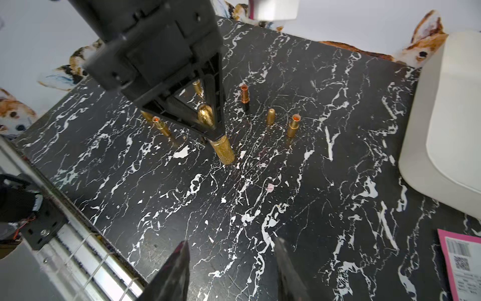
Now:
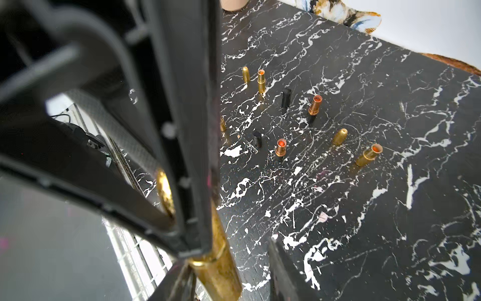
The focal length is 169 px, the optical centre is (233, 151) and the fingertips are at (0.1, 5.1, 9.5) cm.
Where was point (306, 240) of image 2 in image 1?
[260, 212]
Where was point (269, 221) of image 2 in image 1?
[226, 206]
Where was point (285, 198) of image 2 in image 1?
[237, 181]
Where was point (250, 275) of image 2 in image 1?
[217, 262]
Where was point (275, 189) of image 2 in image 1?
[226, 176]
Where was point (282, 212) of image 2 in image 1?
[236, 194]
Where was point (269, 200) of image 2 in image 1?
[222, 187]
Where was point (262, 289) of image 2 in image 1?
[230, 270]
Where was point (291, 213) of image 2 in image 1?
[243, 192]
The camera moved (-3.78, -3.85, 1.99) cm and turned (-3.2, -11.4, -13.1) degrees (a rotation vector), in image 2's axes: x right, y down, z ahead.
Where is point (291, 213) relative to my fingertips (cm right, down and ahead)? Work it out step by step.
Match in image 1: (243, 192)
Lens distortion: small, but non-square pixels can throw off triangulation
Estimated depth ~ 32.4 cm
Right of the camera ~ 11.2 cm
Down from the camera ~ 10.9 cm
From the fingertips = (right, down, depth) - fingertips = (11.2, 10.9, 32.4) - (0.1, 5.1, 9.5) = (11.1, 5.8, 22.9) cm
Between the fingers? no
